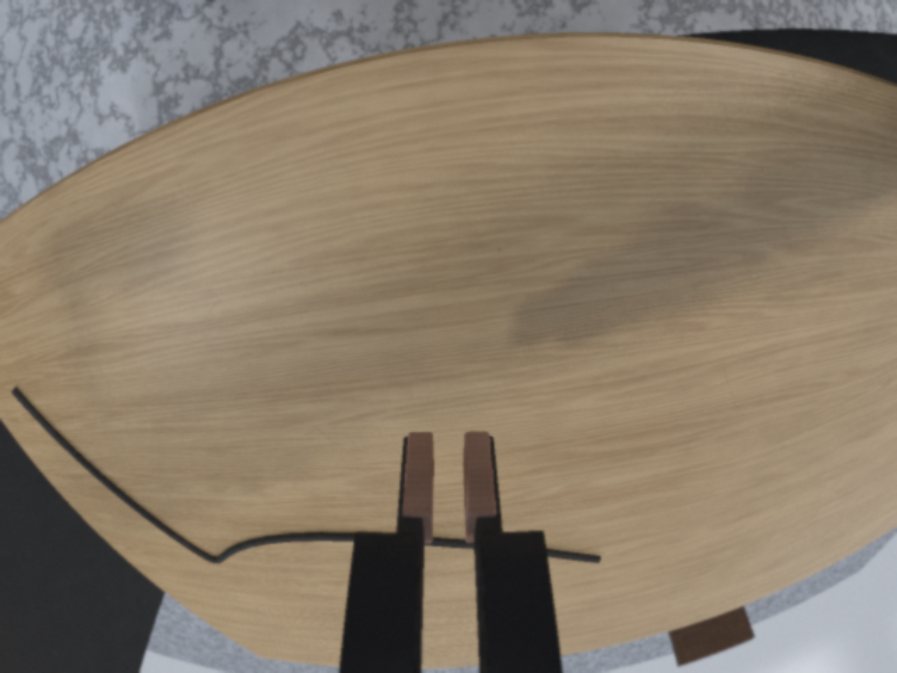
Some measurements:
The surface at (824, 495) lies roughly 40.1 centimeters from the fingertips.
The surface at (816, 432) lies ahead of the gripper tips, along the gripper axis, by 4.4 centimeters.
Measured against the claw, the surface at (44, 232) lies left.
In the pointing direction, the distance still to close between the jaws and the surface at (44, 232) is 5.0 centimeters.
Measured left/right from the fingertips, the surface at (816, 432) sits 26.4 centimeters to the right.
